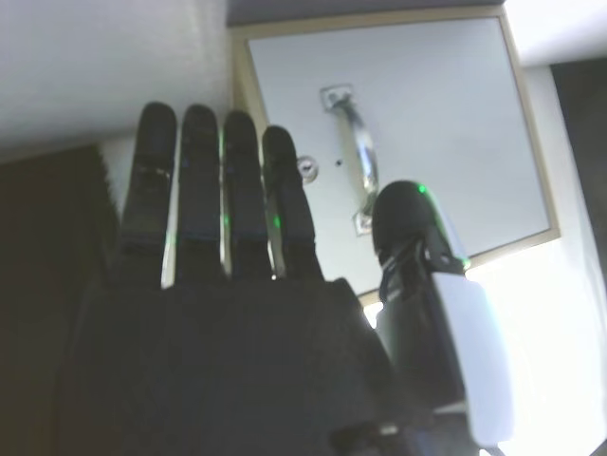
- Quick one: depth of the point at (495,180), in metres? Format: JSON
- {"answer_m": 0.315}
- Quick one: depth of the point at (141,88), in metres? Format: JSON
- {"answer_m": 0.329}
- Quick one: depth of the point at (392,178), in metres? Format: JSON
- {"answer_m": 0.295}
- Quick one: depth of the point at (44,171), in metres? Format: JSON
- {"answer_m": 0.427}
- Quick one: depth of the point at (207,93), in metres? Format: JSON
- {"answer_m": 0.372}
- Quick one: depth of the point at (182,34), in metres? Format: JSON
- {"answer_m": 0.268}
